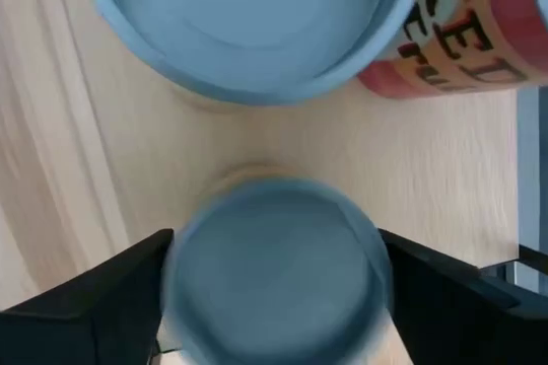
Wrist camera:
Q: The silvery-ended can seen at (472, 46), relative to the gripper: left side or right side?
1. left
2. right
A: 2. right
